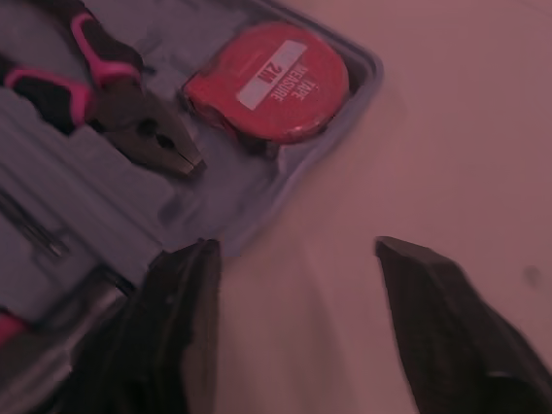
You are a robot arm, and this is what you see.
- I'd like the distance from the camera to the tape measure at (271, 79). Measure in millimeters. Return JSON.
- {"result_mm": 169}
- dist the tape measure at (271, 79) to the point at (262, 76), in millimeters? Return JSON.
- {"result_mm": 5}
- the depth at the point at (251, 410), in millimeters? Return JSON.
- {"result_mm": 134}
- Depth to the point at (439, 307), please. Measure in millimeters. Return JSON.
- {"result_mm": 68}
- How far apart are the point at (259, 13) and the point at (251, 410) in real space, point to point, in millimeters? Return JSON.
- {"result_mm": 181}
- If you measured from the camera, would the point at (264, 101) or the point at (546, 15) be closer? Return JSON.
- {"result": "point at (264, 101)"}
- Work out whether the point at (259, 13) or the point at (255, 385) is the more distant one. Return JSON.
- {"result": "point at (259, 13)"}
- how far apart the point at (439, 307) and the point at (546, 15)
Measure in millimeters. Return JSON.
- {"result_mm": 233}
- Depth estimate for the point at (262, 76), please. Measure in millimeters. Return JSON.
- {"result_mm": 170}
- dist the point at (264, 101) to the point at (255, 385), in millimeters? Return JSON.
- {"result_mm": 114}
